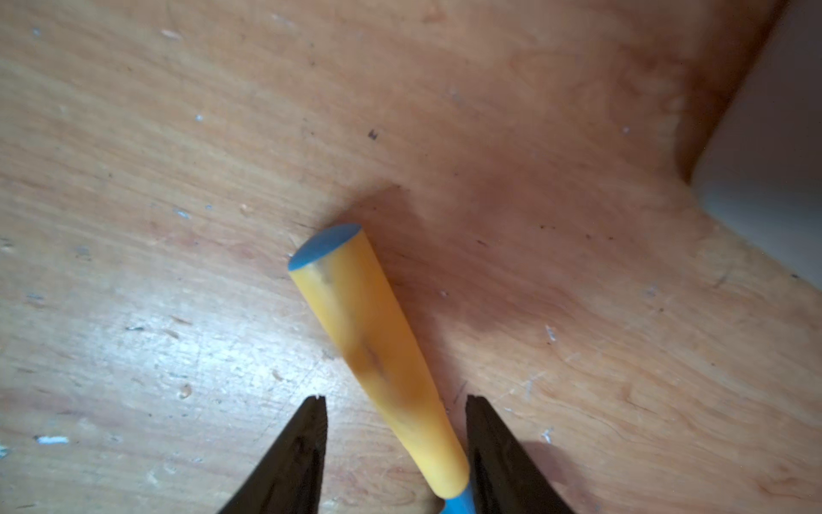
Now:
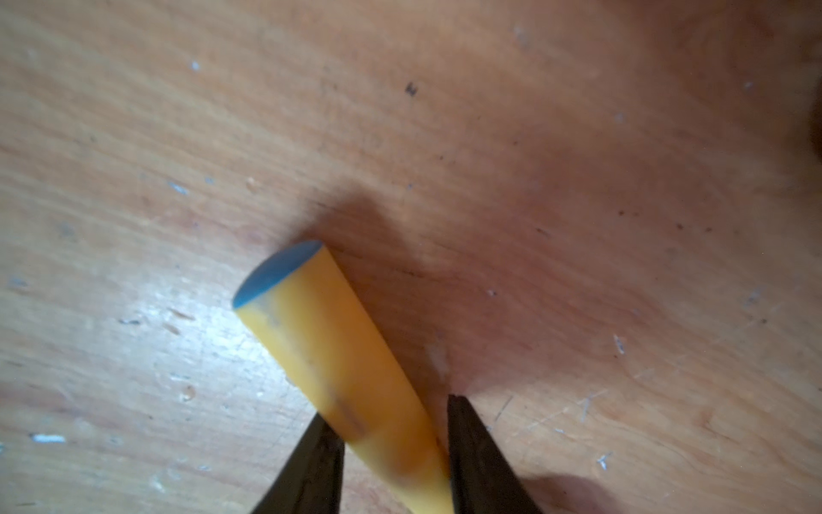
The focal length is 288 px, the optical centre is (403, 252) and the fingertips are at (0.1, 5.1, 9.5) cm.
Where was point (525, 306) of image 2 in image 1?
[473, 303]
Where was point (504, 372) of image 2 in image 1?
[459, 360]
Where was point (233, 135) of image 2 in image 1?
[229, 171]
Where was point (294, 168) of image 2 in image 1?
[280, 197]
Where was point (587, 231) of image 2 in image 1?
[517, 241]
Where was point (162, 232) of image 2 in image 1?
[167, 250]
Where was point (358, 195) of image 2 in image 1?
[332, 217]
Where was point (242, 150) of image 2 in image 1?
[237, 182]
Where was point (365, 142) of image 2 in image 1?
[337, 175]
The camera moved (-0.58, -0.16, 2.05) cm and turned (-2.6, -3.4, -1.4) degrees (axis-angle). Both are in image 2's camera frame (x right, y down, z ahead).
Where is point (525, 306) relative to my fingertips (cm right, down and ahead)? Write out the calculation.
Match in image 1: (473, 303)
Lens distortion: small
Without the rotation = (473, 303) rotated by (2.6, 3.4, 1.4) degrees = (490, 292)
Shift in x = 490 - 525 = -35 px
Pixels from centre = 490 - 403 = 87 px
Depth = (focal length * move right - pixels from centre * move ahead) / shift = (288 * (-0.58) - 87 * 2.05) / (-35) = (-167.04 - 178.35) / (-35) = -345.39 / (-35) = 9.9 cm
Right of the camera ≈ 4.2 cm
Down from the camera ≈ 1.7 cm
From the fingertips = (right, down, depth) - fingertips = (4.2, 1.7, 9.9) - (0.1, 5.1, 9.5) = (4.1, -3.4, 0.4) cm
Is that point where the fingertips would close? no
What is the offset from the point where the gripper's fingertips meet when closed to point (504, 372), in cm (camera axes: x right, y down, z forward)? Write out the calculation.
Match in image 1: (459, 360)
Lens distortion: small
Without the rotation = (459, 360) rotated by (2.6, 3.4, 1.4) degrees = (473, 348)
Shift in x = 473 - 504 = -31 px
Pixels from centre = 473 - 403 = 70 px
Depth = (focal length * move right - pixels from centre * move ahead) / shift = (288 * (-0.58) - 70 * 2.05) / (-31) = (-167.04 - 143.5) / (-31) = -310.54 / (-31) = 10.0 cm
Right of the camera ≈ 3.5 cm
Down from the camera ≈ 3.9 cm
From the fingertips = (right, down, depth) - fingertips = (3.5, 3.9, 10.0) - (0.1, 5.1, 9.5) = (3.4, -1.2, 0.5) cm
Is that point where the fingertips would close? maybe
